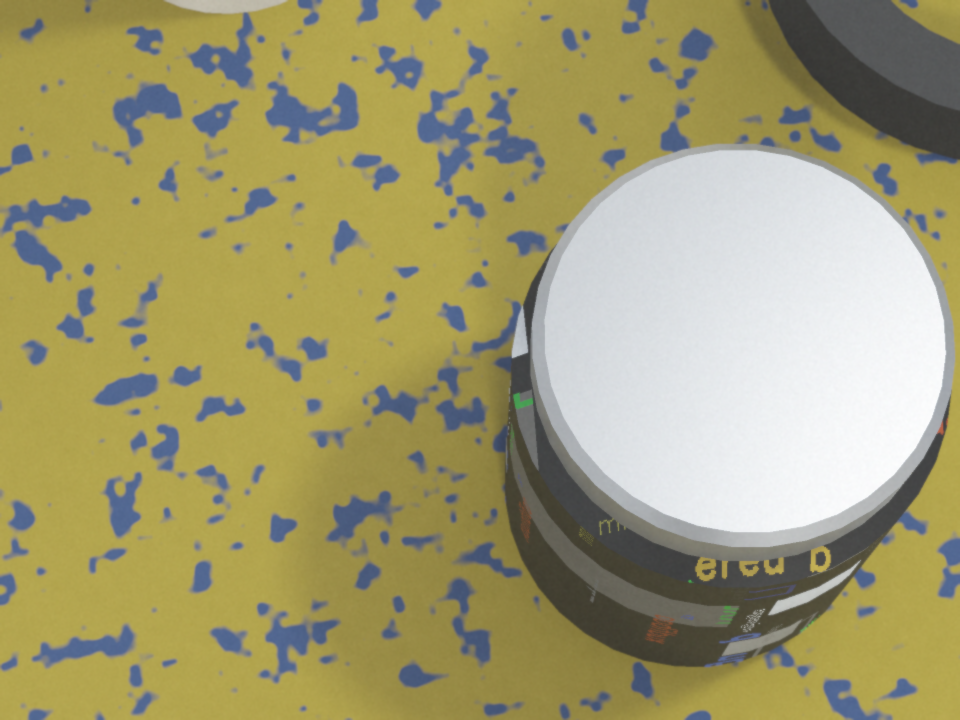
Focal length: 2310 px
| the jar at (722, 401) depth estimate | 37.5 centimetres |
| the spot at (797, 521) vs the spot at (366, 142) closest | The spot at (797, 521) |
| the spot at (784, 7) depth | 50.2 centimetres |
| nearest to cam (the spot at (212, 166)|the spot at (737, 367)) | The spot at (737, 367) |
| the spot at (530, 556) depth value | 45.5 centimetres |
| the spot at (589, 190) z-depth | 50.0 centimetres |
